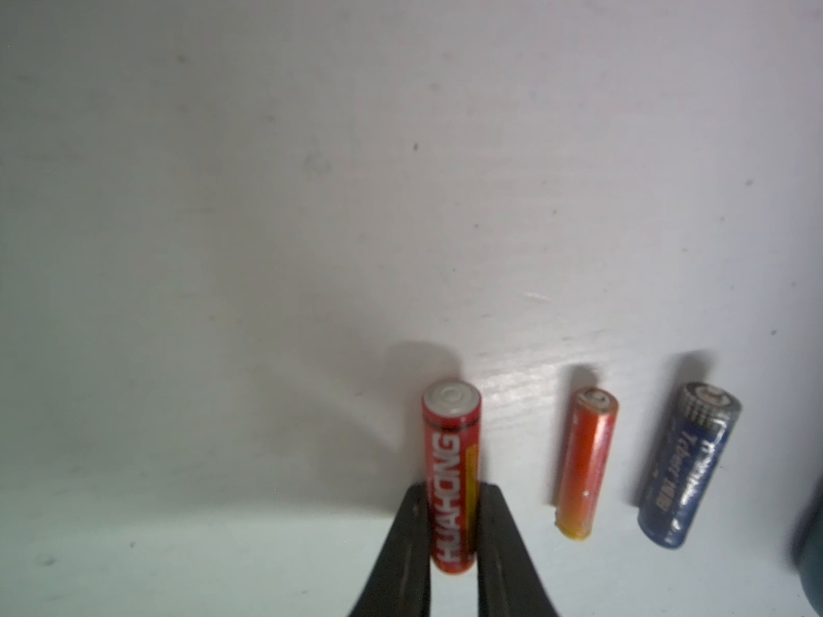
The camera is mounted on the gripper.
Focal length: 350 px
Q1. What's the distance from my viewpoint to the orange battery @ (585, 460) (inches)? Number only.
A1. 4

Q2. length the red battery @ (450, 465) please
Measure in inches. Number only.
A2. 2

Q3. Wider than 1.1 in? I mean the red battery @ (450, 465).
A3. No

